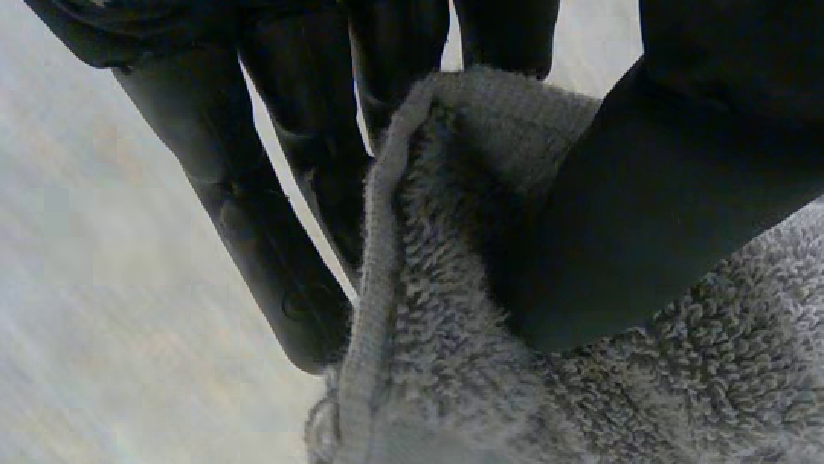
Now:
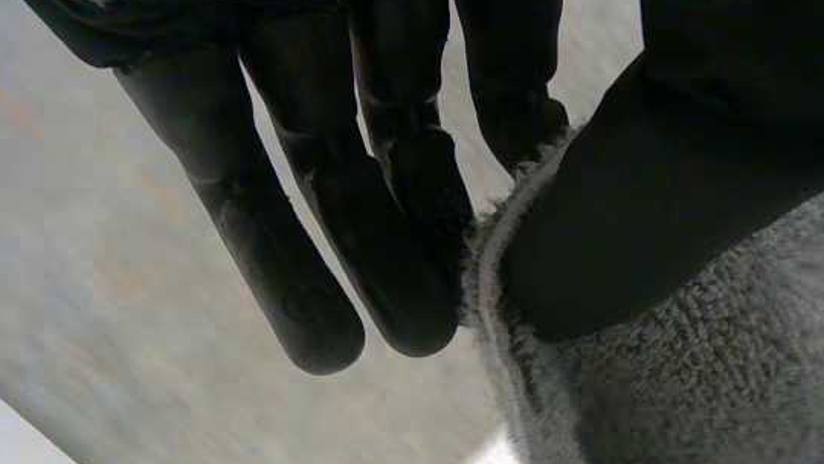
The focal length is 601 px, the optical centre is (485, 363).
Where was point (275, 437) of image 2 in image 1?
[128, 417]
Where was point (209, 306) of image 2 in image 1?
[71, 261]
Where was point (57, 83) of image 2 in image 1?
out of view
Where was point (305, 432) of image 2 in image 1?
[165, 417]
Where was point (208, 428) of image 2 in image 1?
[49, 397]
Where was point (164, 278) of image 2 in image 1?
[19, 222]
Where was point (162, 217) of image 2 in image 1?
[27, 154]
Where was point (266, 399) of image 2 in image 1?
[123, 374]
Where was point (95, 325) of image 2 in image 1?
out of view
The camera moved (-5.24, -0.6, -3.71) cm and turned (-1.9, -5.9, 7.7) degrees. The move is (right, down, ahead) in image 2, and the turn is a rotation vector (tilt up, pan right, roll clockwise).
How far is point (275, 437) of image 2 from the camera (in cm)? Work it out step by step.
Match in image 1: (128, 417)
Lens distortion: small
With the camera's turn undone = (128, 417) rotated by (1.9, 5.9, -7.7) degrees = (216, 435)
Parallax in x = 216 − 275 = -59 px
Pixels from centre = 216 − 485 = -269 px
Depth = (focal length × move right − pixels from centre × move ahead) ÷ parallax = (601 × (-5.24) − (-269) × (-3.71)) ÷ (-59) = (-3149.24 − 997.99) ÷ (-59) = -4147.23 ÷ (-59) = 70.3 cm
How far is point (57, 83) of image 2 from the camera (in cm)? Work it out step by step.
Match in image 1: out of view, so can't triangulate
Estimated depth ≈ 60.1 cm
